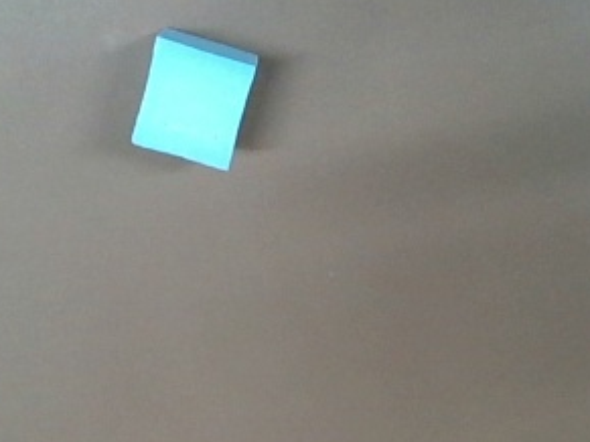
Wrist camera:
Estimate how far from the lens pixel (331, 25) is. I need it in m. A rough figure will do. about 0.50 m
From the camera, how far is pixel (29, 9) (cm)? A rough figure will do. about 48 cm
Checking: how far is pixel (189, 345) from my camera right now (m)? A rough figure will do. about 0.55 m
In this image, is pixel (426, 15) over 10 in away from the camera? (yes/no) yes
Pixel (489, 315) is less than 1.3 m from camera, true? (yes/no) yes
